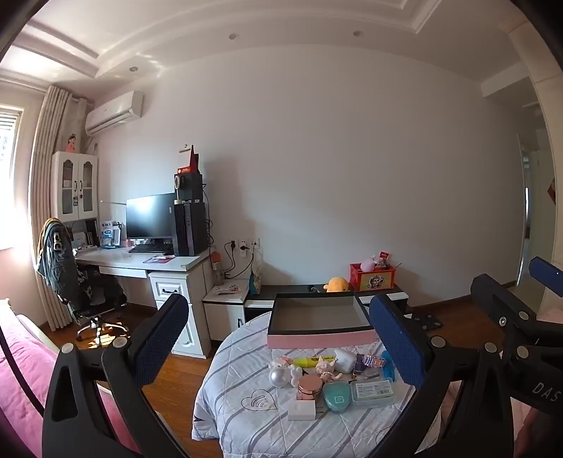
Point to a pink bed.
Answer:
(43, 366)

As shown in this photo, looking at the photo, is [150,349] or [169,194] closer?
[150,349]

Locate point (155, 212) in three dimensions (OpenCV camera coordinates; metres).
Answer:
(-1.045, -0.140, 1.592)

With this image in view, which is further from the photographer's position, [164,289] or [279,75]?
[279,75]

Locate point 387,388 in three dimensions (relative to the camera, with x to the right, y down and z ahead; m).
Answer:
(0.207, 0.304, 0.300)

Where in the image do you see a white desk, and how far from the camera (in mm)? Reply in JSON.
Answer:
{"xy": [140, 263], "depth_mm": 1277}

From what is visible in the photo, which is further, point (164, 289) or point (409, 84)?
point (409, 84)

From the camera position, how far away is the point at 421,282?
1723 millimetres

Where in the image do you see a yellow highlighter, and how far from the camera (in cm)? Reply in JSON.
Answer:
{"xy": [306, 361], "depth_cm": 43.9}

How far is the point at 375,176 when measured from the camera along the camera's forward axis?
1652 millimetres

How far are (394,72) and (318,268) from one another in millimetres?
2030

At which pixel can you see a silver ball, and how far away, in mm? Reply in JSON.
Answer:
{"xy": [277, 376], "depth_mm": 372}

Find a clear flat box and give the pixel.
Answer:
[373,391]

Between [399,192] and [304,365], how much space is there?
1.671 m

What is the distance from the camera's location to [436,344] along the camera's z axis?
2.57 inches

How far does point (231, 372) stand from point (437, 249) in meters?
2.043

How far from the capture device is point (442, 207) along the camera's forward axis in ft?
5.391

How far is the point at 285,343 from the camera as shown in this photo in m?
0.512

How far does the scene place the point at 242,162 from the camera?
1.684 meters

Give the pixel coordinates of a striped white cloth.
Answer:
(247, 424)

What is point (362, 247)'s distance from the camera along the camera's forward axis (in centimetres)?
171.4

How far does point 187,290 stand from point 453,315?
237.4cm

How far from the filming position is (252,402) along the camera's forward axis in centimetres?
32.4
